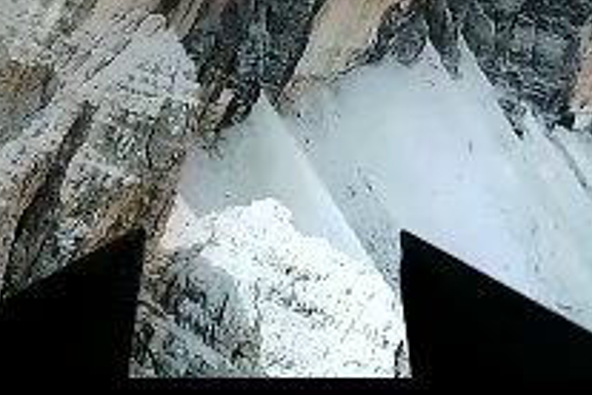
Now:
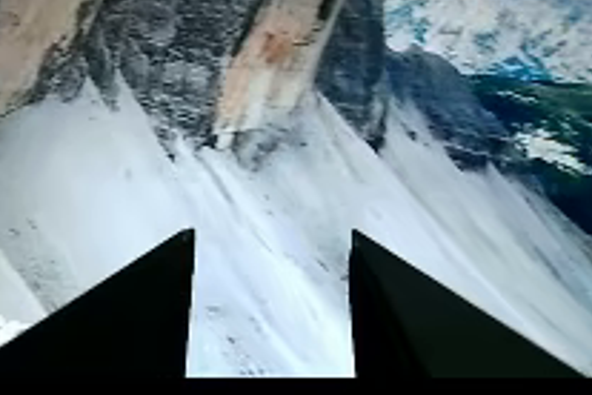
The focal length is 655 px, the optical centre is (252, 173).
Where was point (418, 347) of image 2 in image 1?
on the gripper
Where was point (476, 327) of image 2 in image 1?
on the gripper
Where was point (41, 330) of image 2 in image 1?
on the gripper
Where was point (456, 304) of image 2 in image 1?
on the gripper
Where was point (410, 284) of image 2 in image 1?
on the gripper
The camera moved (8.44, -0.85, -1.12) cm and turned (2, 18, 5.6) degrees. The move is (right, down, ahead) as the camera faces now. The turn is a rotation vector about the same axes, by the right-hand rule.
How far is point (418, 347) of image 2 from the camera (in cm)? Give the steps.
In image 1: it moves with the camera, so can't triangulate
Estimated depth ≈ 11.2 cm
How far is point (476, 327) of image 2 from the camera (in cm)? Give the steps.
In image 1: it moves with the camera, so can't triangulate
Estimated depth ≈ 11.3 cm
